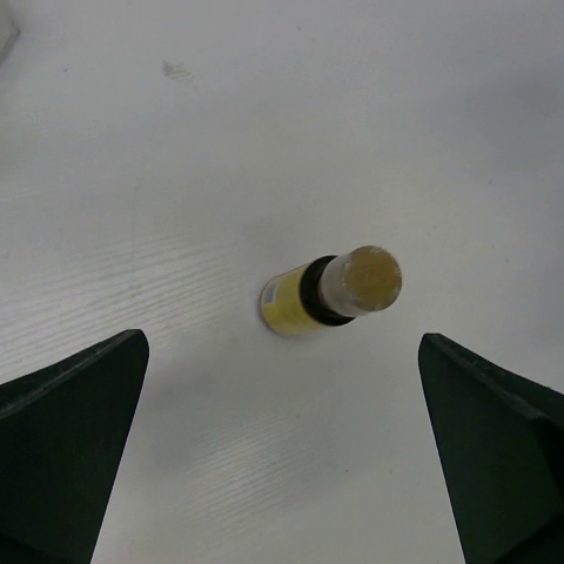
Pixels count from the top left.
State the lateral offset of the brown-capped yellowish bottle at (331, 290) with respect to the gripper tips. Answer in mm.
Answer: For the brown-capped yellowish bottle at (331, 290): 19 millimetres to the right.
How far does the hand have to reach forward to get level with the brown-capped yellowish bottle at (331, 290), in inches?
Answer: Approximately 1.7 inches.
